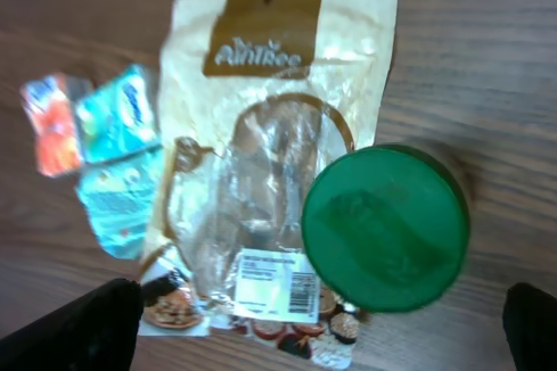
1. What's the grasp width for the barcode label, in cm?
5.0 cm
2. Of the green-lidded jar and the tan pouch, which lies nearer to the camera?
The green-lidded jar
3. Kindly provide the distance between the tan pouch at (276, 132) and the barcode label at (276, 282). Give it in cm.
8.9 cm
